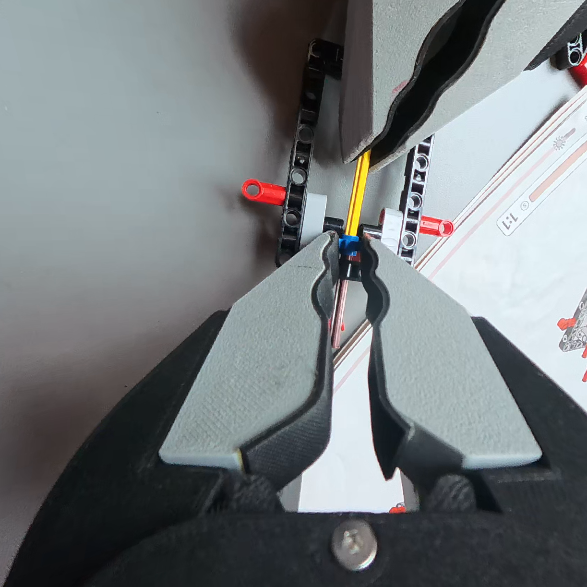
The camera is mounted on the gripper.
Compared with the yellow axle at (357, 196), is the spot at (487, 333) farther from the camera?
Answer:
No
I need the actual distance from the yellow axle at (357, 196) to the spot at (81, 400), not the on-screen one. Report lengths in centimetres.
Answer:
14.7
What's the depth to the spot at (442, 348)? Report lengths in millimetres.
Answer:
82
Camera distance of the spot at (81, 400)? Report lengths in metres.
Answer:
0.186
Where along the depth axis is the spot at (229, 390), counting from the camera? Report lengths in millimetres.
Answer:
79
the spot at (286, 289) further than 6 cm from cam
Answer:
Yes
